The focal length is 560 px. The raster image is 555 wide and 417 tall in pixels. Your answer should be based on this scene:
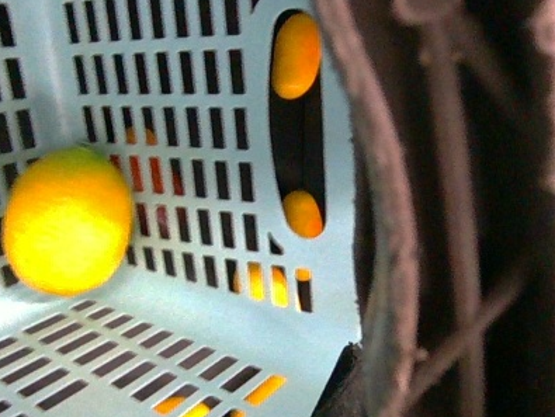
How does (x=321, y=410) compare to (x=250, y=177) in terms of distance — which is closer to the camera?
(x=321, y=410)

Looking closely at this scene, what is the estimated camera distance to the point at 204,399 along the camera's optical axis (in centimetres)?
25.6

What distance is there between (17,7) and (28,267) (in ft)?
0.450

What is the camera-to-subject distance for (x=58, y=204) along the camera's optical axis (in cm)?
29.3

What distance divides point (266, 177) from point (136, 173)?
9.0 centimetres

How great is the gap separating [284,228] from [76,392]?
12.5cm

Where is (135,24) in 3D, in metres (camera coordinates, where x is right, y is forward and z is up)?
(-0.071, 0.297, 0.093)

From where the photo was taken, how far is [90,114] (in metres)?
0.335

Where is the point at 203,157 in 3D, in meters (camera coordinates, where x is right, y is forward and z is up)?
(-0.037, 0.294, 0.026)

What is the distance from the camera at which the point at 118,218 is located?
1.026 ft

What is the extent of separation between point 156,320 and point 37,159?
0.113 meters

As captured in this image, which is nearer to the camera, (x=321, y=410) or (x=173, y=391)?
(x=321, y=410)

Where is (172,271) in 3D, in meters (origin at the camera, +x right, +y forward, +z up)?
(-0.062, 0.338, -0.038)

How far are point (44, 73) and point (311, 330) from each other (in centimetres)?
20.4

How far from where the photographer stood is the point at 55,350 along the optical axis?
0.303 m

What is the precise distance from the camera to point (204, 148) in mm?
292

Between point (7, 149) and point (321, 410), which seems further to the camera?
point (7, 149)

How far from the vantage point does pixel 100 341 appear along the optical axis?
30.8cm

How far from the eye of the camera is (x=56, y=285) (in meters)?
0.305

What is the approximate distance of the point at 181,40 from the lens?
278mm

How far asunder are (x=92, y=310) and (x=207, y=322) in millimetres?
75
